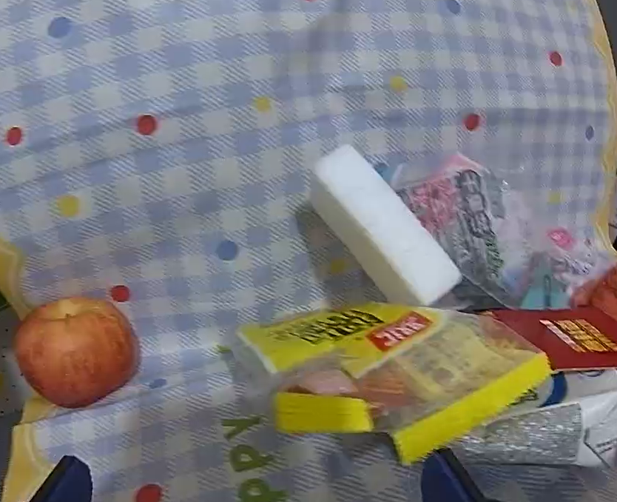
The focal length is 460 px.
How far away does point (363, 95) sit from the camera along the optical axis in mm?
313

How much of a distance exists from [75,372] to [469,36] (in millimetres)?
379

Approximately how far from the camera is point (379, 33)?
0.999ft

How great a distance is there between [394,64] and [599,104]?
0.24 m

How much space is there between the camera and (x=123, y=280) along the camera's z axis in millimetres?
298

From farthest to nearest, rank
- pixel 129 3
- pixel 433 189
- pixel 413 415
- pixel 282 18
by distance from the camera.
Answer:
pixel 433 189
pixel 282 18
pixel 129 3
pixel 413 415

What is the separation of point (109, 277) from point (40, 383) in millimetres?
87

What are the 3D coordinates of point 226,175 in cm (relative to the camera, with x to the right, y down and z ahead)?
(-5.1, -4.9, 28.2)

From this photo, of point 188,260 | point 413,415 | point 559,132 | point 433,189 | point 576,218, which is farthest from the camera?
point 576,218

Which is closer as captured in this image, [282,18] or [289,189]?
[282,18]

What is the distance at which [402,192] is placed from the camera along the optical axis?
1.166 ft

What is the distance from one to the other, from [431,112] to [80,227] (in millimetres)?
264

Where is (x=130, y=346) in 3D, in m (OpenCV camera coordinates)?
(-0.117, 0.060, 0.279)

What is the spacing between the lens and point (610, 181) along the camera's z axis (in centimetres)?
42.0

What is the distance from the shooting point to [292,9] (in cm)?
27.1

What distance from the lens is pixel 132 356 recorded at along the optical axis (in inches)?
11.11

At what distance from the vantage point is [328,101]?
11.95 inches

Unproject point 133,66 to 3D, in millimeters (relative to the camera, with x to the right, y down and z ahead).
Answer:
(-100, -116, 246)

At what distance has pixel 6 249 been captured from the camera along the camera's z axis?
0.25m

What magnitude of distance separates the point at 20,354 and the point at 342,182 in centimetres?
22.5

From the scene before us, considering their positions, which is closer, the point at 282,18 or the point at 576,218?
the point at 282,18

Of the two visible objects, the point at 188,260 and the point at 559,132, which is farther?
the point at 559,132

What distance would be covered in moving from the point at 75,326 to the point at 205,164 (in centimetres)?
12.9
